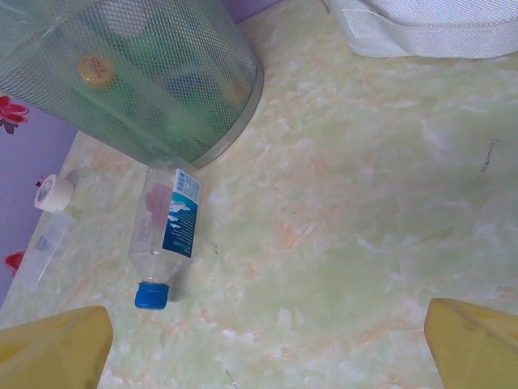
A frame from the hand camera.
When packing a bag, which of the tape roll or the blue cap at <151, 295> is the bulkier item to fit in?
the tape roll
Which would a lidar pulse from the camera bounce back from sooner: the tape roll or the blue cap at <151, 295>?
the blue cap
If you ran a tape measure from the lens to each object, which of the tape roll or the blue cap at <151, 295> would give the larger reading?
the tape roll
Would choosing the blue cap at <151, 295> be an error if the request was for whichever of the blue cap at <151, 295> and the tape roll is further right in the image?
no
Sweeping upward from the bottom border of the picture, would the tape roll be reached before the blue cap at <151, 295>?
no
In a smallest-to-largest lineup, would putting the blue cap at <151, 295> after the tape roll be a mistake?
yes
